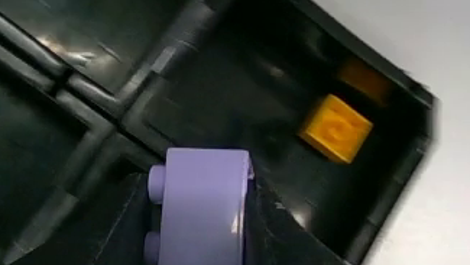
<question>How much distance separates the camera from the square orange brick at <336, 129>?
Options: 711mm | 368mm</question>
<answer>368mm</answer>
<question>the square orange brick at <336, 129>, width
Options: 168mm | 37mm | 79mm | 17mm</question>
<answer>37mm</answer>
